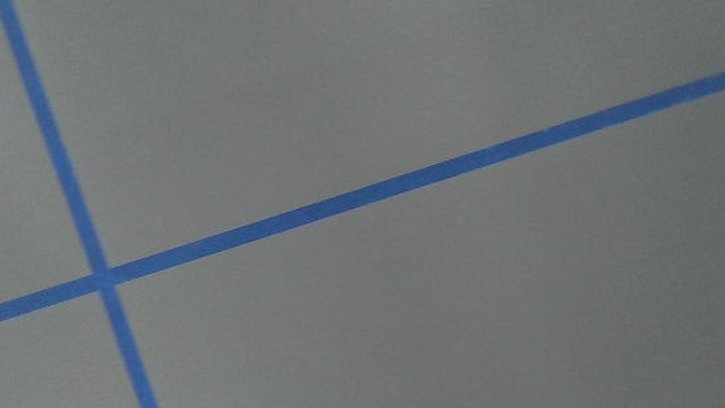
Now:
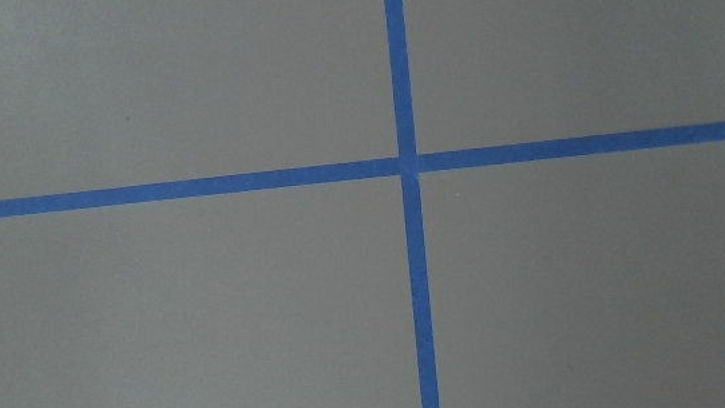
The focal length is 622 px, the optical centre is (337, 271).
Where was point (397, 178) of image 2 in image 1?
[96, 294]
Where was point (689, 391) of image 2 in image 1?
out of view
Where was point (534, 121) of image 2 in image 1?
[212, 215]
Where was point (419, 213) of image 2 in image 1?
[127, 322]
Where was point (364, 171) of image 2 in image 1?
[66, 293]
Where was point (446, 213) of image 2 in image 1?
[152, 316]
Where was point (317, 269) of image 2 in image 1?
[43, 395]
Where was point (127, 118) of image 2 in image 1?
out of view
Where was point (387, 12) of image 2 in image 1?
[52, 140]
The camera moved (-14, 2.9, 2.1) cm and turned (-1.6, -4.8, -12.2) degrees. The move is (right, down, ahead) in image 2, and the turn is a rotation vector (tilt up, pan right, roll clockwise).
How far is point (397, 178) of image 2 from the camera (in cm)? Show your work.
Match in image 1: (96, 294)
Lens distortion: small
With the camera's turn undone = (96, 294) rotated by (1.6, 4.8, 12.2) degrees = (156, 232)
Parallax in x = 156 − 397 = -241 px
Pixels from centre = 156 − 337 = -181 px
Depth = (focal length × move right − pixels from centre × move ahead) ÷ parallax = (622 × (-14) − (-181) × 2.1) ÷ (-241) = (-8708 − (-380.1)) ÷ (-241) = -8327.9 ÷ (-241) = 34.6 cm
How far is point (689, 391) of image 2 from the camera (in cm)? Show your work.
Match in image 1: out of view, so can't triangulate
Estimated depth ≈ 34.1 cm
